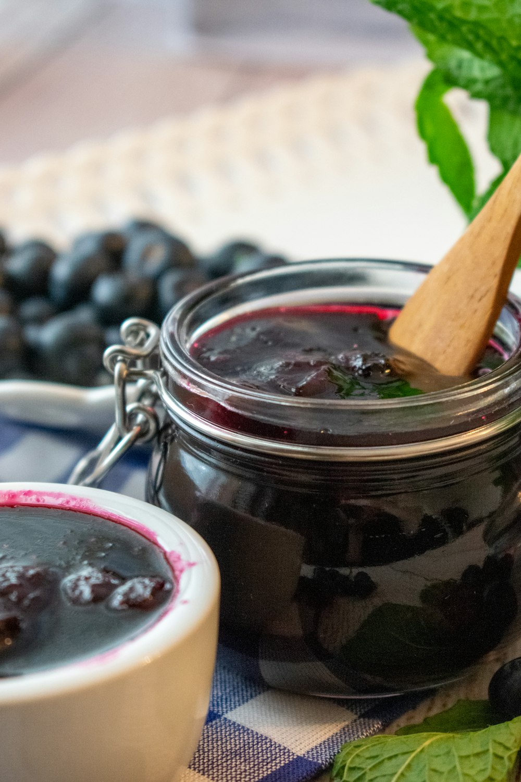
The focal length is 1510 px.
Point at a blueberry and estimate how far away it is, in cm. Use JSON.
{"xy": [69, 350], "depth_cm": 38.2}
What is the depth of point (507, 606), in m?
0.259
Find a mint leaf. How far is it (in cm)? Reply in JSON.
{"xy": [445, 139], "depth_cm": 33.3}
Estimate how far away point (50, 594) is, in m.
0.235
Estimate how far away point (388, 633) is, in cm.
25.1
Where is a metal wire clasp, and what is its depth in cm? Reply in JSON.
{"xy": [125, 411], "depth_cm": 28.3}
